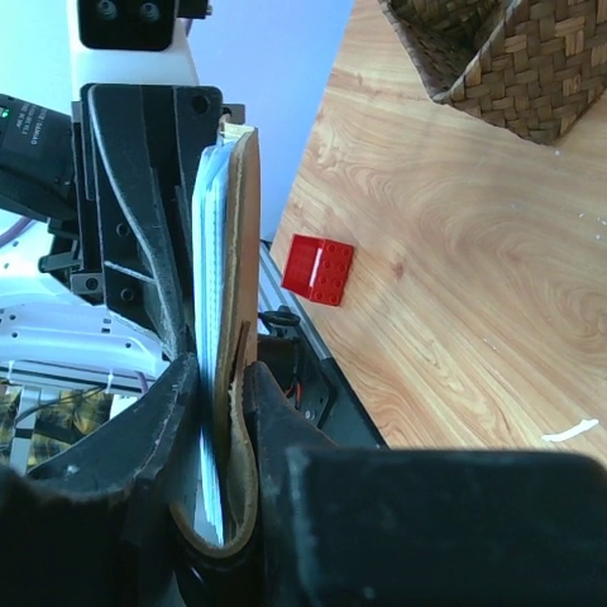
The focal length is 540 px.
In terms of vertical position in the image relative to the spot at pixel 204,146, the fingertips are further down.
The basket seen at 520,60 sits 9.5 inches from the gripper's fingertips.
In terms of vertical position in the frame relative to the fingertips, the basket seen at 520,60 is further up.
